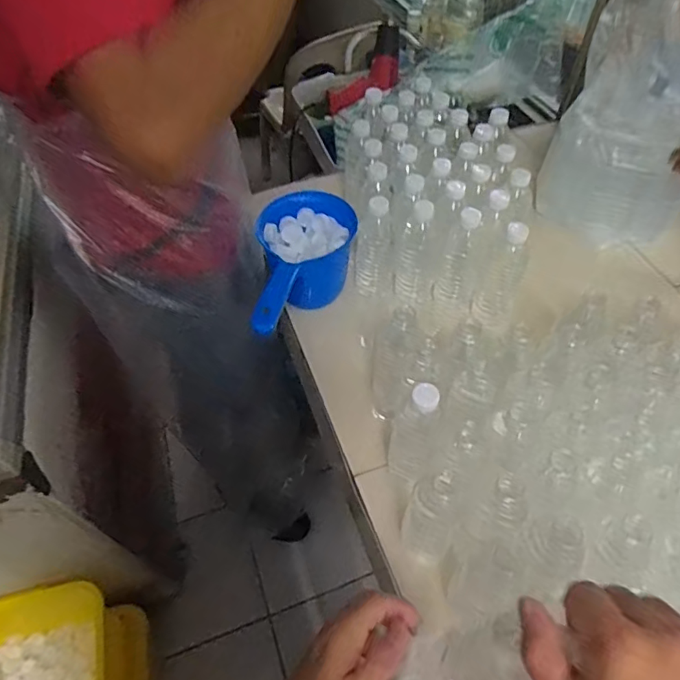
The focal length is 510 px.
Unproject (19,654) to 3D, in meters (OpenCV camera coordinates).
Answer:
(-0.589, 0.577, 0.928)

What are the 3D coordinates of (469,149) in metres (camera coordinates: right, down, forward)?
(0.196, -0.289, 0.768)

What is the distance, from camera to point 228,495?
4.139 ft

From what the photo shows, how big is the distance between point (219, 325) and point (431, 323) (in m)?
0.437

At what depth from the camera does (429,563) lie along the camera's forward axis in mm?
557

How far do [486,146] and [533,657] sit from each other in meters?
0.697

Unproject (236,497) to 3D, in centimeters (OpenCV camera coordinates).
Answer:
(-26.0, 39.6, 127.1)

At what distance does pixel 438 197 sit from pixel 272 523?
37.51 inches

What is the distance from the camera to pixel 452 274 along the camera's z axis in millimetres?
763

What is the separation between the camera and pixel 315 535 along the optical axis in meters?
1.335

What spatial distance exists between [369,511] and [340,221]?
0.420 metres

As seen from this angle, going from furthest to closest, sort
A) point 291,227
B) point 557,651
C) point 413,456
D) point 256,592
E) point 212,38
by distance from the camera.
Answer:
point 256,592
point 291,227
point 413,456
point 212,38
point 557,651

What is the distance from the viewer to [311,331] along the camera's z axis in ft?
2.747

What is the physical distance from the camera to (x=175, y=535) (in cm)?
120.7

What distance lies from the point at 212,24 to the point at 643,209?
2.320 feet

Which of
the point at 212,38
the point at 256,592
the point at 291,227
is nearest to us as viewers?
the point at 212,38

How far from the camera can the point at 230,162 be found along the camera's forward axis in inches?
29.49

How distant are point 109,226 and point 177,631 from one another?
101.1 centimetres

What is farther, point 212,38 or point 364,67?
point 364,67

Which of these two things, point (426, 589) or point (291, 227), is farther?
point (291, 227)

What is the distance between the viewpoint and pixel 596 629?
0.892 feet

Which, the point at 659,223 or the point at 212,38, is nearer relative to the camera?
the point at 212,38

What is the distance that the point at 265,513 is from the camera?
4.245 ft
